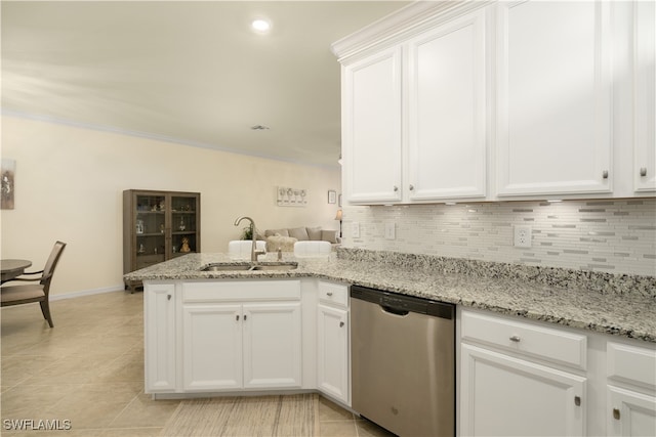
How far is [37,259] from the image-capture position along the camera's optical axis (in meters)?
4.39

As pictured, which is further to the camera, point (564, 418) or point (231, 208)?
point (231, 208)

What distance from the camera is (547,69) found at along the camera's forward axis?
1511 millimetres

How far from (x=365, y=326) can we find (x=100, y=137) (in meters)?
5.05

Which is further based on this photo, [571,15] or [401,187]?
[401,187]

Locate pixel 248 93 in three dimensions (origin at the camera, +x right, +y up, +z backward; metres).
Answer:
(-0.87, 1.37, -3.57)

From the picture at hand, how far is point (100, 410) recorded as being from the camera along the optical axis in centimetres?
210

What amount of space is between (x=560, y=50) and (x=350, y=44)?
4.44 ft

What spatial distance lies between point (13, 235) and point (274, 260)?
3901 millimetres

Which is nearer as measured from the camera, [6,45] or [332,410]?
[332,410]

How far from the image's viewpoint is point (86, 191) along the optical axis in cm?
479

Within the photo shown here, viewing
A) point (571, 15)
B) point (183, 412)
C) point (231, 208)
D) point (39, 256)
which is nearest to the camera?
point (571, 15)

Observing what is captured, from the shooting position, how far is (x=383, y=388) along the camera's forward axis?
1762 mm

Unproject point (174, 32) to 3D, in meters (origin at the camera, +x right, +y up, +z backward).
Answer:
(-1.12, 1.37, -2.40)

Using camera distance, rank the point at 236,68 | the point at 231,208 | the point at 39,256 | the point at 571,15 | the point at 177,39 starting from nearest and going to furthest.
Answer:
the point at 571,15, the point at 177,39, the point at 236,68, the point at 39,256, the point at 231,208

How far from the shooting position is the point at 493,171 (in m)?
1.69

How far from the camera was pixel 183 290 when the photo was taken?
82.8 inches

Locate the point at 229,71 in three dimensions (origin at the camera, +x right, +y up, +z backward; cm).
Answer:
(-91, 136, -302)

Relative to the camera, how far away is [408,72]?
2.03m

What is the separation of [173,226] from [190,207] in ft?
1.45

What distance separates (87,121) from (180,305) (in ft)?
13.0

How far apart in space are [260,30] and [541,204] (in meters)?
2.17

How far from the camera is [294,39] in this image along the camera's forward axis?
249 cm
